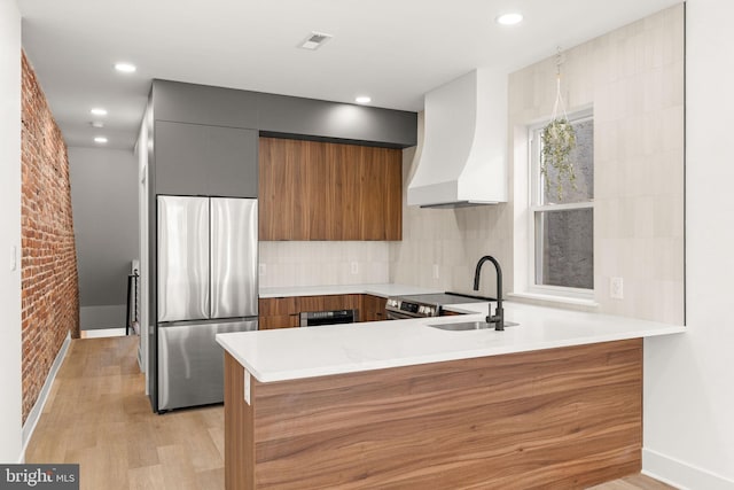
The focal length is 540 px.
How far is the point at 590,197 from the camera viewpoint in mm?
3475

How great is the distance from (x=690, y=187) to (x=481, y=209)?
1.68 meters

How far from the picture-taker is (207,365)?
4.19m

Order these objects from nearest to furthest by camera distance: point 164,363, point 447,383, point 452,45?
point 447,383 < point 452,45 < point 164,363

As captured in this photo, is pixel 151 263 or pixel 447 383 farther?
pixel 151 263

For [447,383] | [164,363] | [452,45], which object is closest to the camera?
[447,383]

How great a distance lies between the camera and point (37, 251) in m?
4.00

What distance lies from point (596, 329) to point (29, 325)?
11.9ft

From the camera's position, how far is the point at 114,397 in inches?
176

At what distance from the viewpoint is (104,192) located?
7559 mm

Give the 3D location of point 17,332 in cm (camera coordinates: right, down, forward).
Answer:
(-188, 47, 288)

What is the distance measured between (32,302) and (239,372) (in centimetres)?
231

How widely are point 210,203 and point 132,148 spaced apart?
3758mm

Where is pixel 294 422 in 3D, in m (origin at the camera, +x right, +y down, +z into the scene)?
(-0.29, 0.70, 2.11)

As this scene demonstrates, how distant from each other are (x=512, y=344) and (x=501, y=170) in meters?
1.90

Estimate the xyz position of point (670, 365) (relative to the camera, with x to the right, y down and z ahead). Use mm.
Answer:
(1643, 652, 2906)

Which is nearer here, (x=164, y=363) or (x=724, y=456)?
(x=724, y=456)

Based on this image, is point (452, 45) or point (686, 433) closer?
point (686, 433)

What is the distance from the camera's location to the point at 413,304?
404cm

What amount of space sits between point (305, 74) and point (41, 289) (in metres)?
2.67

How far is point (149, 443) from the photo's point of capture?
3471 millimetres

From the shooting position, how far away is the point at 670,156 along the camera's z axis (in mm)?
2854

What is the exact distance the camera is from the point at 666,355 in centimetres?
293
